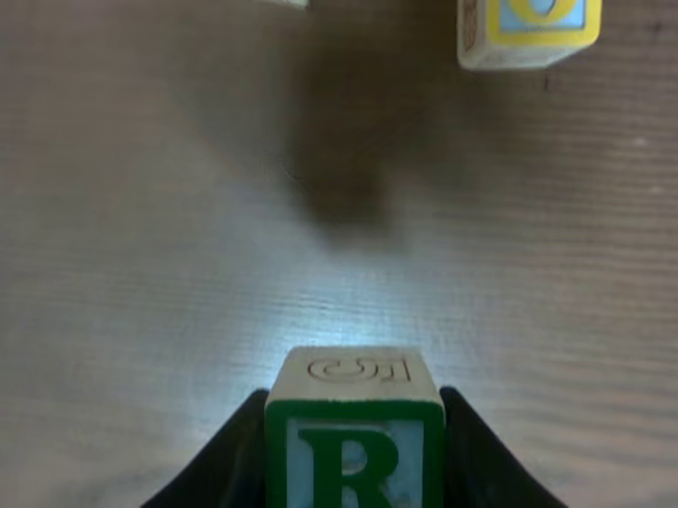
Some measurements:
Operator: What's the z-distance of the surface at column 438, row 442 from the camera?
Robot: 7.4cm
Operator: Is the yellow-framed cube at column 526, row 30 located more distant from the camera compared to the surface at column 307, row 57? Yes or no?
Robot: no
Operator: Range to the surface at column 496, row 150?
Robot: 15.2cm
Operator: Depth reading at the surface at column 567, row 419?
Robot: 17.3cm
Operator: Depth of the surface at column 564, row 405 from the viewer?
Robot: 17.1cm
